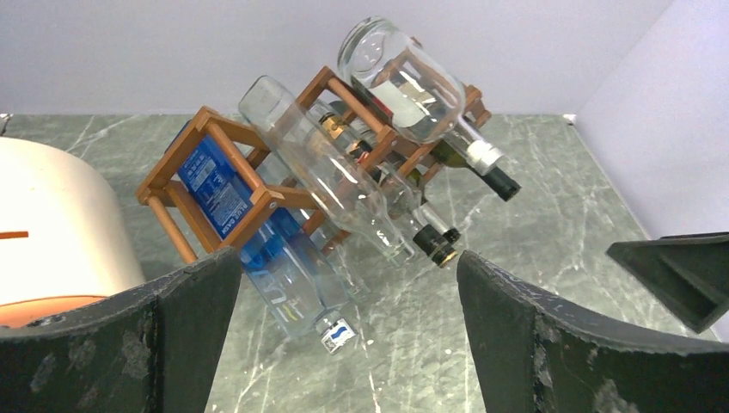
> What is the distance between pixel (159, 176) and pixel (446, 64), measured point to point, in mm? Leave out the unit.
555
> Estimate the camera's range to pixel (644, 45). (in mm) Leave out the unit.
751
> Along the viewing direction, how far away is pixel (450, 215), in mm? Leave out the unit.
658
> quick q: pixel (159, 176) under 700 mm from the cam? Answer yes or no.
Yes.
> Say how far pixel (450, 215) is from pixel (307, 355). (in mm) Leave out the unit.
339
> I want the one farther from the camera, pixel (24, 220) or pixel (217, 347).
pixel (24, 220)
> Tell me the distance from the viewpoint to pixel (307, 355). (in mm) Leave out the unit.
483
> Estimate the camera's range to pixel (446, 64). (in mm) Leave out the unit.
716
